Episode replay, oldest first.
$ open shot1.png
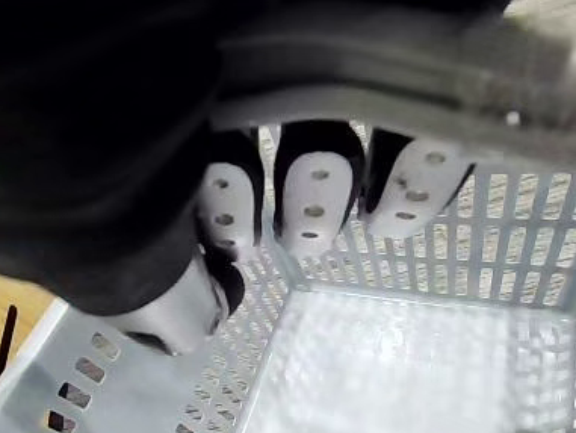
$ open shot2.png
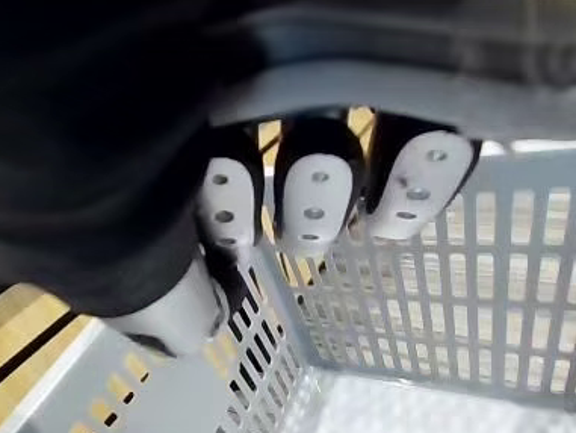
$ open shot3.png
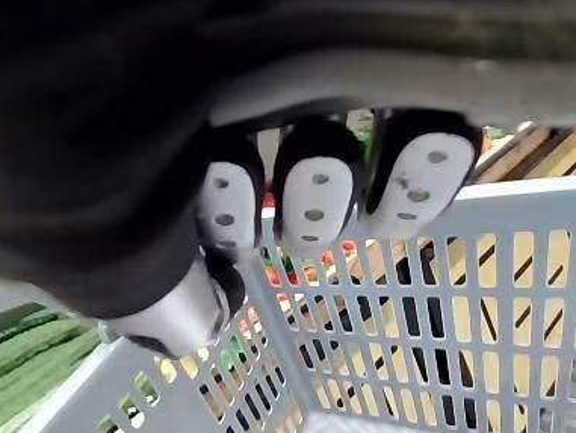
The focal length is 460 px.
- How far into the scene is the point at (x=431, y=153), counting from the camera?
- 8.3 cm
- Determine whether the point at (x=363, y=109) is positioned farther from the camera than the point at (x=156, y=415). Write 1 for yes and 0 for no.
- 0
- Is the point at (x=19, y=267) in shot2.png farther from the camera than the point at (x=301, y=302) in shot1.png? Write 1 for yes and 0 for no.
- 0
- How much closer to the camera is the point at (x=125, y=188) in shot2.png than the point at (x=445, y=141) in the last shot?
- 2.2 cm
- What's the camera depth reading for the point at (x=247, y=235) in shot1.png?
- 10.3 cm
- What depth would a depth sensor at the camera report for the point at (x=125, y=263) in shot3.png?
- 6.6 cm
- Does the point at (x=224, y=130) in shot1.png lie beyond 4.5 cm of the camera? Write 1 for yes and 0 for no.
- 1
